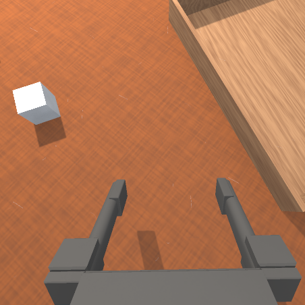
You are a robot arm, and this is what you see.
Compared with point [131, 122], point [2, 2] is farther from the lens by 6.5 cm.
Compared with point [29, 271], point [13, 116] is farther from the lens by 4.7 cm.
Compared with the block at pixel [36, 103], point [115, 72] is farther from the lens by 4.0 cm.
The distance from the camera to point [220, 21] is 27.9 cm.
The tray at pixel [293, 81] is at a depth of 24.6 cm.
Along the camera's viewing axis, point [247, 52] is 26.3 cm out.
